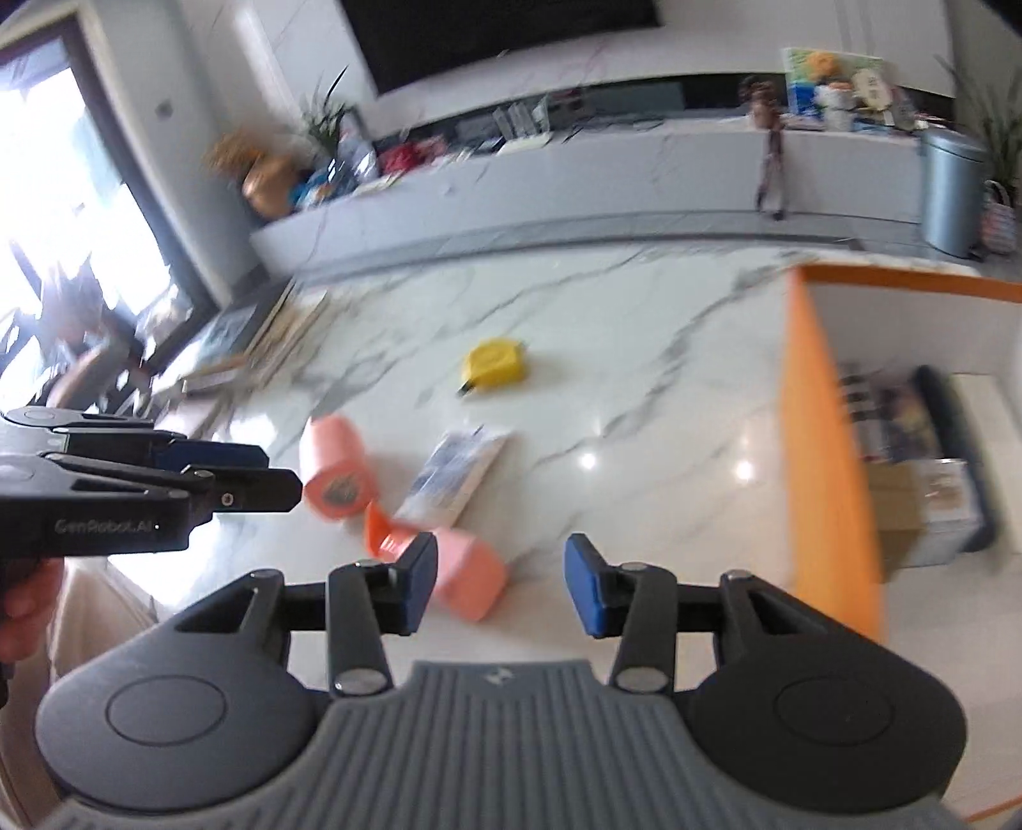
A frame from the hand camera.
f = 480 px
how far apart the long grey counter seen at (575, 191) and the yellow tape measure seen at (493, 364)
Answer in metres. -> Approximately 1.488 m
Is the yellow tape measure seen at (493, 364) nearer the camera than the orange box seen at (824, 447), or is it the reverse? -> The orange box
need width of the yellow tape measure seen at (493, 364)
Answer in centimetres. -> Approximately 6.0 cm
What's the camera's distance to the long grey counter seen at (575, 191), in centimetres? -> Approximately 162.5 cm
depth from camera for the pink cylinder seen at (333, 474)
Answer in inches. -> Approximately 13.6 in
